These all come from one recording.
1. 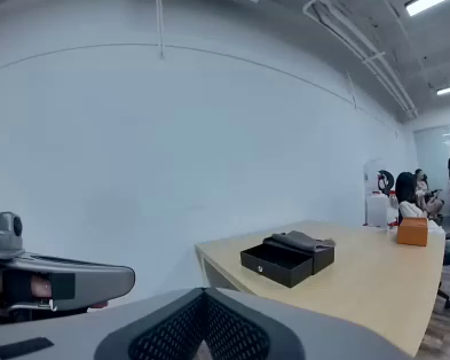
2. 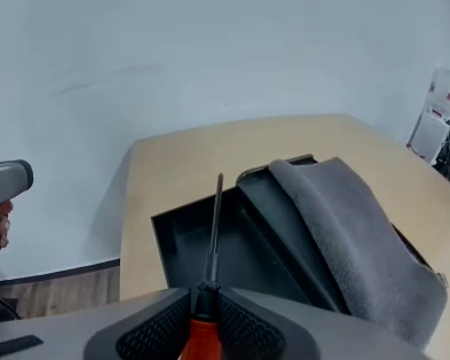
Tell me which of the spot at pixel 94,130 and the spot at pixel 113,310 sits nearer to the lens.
Looks like the spot at pixel 113,310.

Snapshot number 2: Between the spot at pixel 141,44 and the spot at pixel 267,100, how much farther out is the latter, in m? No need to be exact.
About 0.21 m.

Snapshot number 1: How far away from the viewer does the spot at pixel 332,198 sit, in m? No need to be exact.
I'd say 1.09 m.

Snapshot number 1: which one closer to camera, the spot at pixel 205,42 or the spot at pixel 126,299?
The spot at pixel 126,299 is closer to the camera.

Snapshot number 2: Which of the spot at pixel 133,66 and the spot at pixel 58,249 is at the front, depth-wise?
Pretty sure it's the spot at pixel 133,66.

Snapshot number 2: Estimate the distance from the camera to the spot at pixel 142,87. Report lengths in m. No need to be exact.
0.47 m.

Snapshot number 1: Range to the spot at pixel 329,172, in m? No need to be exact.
I'd estimate 1.08 m.

